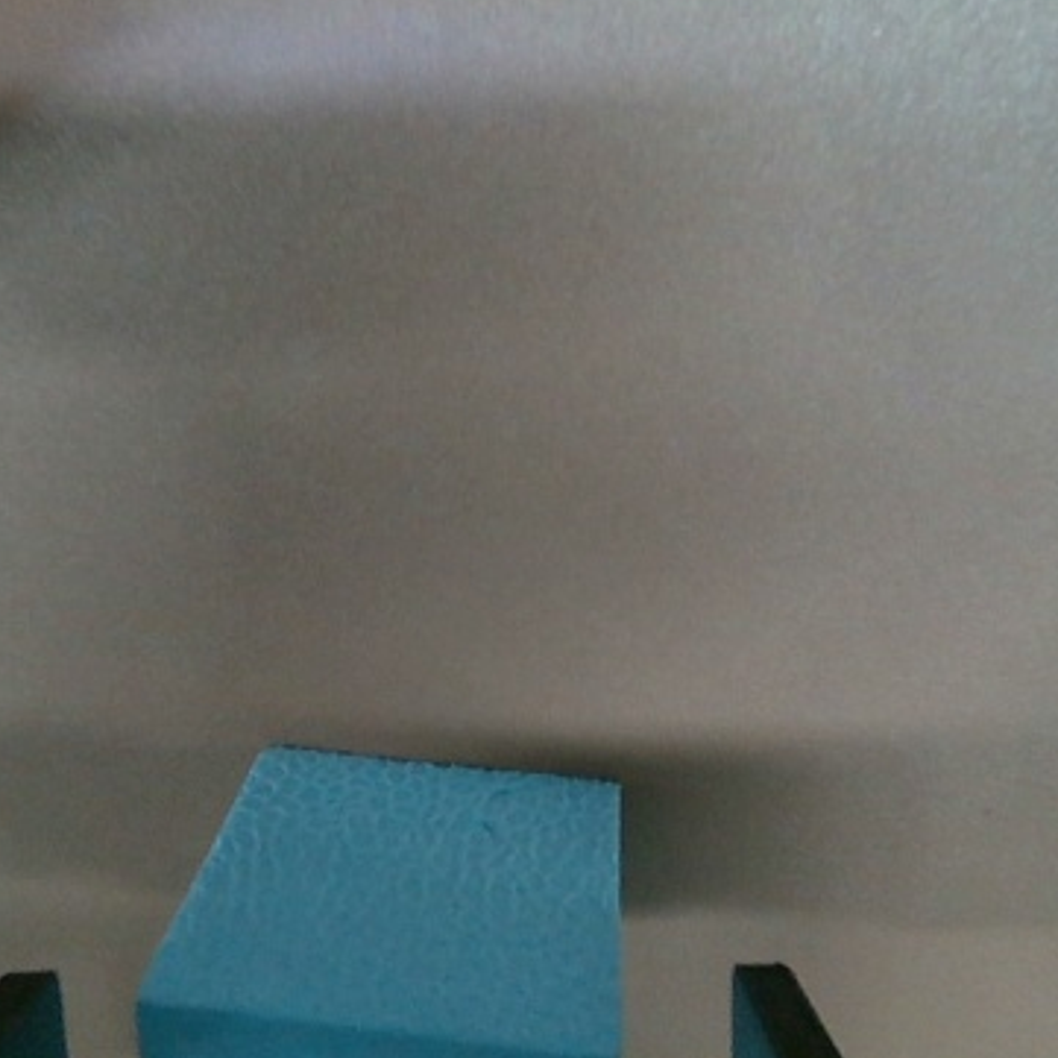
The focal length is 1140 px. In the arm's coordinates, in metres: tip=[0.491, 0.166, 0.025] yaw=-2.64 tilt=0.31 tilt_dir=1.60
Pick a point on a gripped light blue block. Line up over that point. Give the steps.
Gripped light blue block: at (382, 994)
Where the gripper would land: (400, 980)
Error right in the image ≈ 0.001 m
Error up in the image ≈ 0.015 m
Image right, in the arm's axes = (cos(yaw), sin(yaw)) = (cos(-2.64), sin(-2.64)) = (-0.877, -0.481)
Image up, in the arm's axes = (-sin(yaw), cos(yaw)) = (0.481, -0.877)
Move = error right × image right + error up × image up = 0.001 × (-0.877, -0.481) + 0.015 × (0.481, -0.877) = (0.006, -0.014) m
New position = tip + move = (0.491, 0.166) + (0.006, -0.014) = (0.497, 0.152) m
Length of the move = √(0.006² + (-0.014)²) = 0.015 m
Lined up to begin with (within 0.02 m)? 0.015 < 0.02, so yes
